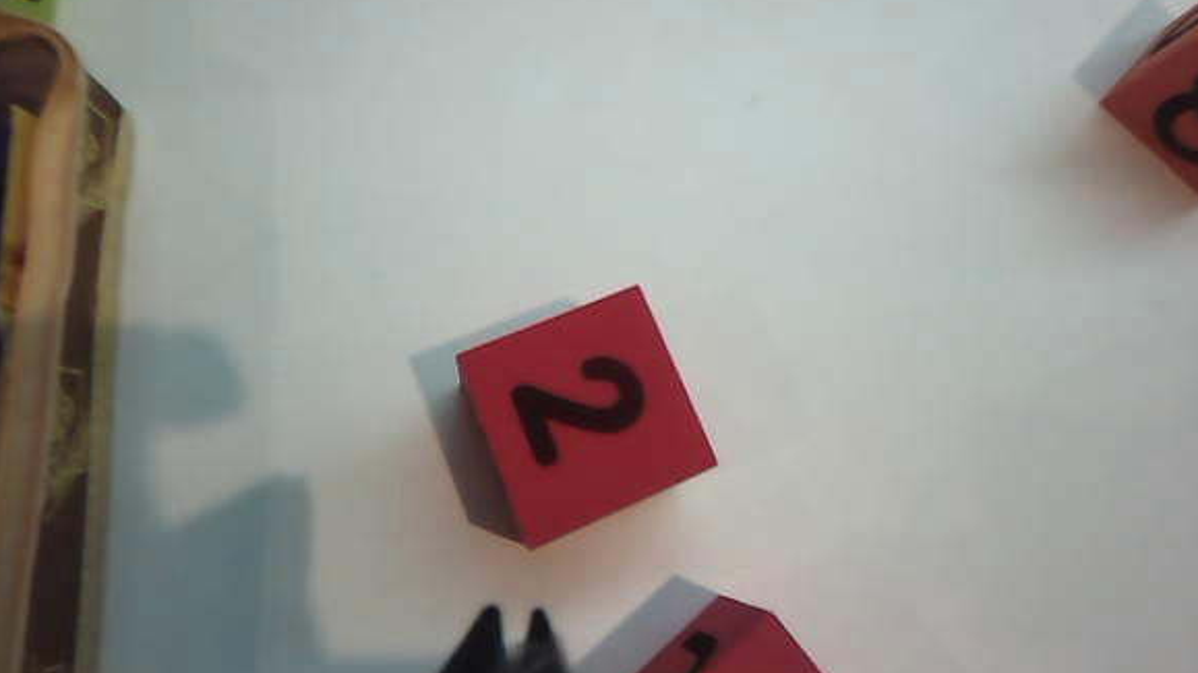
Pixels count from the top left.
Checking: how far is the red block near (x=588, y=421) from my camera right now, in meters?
0.231 m.
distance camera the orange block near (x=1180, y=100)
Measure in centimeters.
It's roughly 31.2 cm from the lens.
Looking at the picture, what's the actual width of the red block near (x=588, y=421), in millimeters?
That'd be about 49 mm.
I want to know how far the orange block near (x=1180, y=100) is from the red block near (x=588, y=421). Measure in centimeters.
Roughly 23.0 cm in a straight line.
